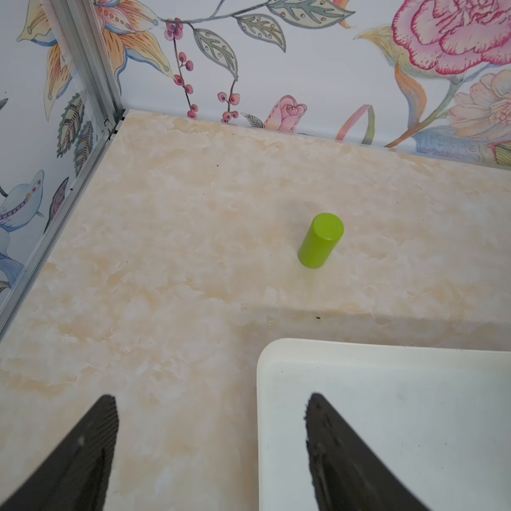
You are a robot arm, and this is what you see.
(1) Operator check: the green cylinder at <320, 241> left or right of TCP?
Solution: Right.
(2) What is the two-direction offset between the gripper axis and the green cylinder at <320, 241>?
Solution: Right: 10.1 cm / down: 2.8 cm.
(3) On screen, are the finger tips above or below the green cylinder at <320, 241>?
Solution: Below.
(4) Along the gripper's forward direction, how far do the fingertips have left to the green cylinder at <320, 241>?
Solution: About 18.2 cm.
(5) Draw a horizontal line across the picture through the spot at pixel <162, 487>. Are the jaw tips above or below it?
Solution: Above.
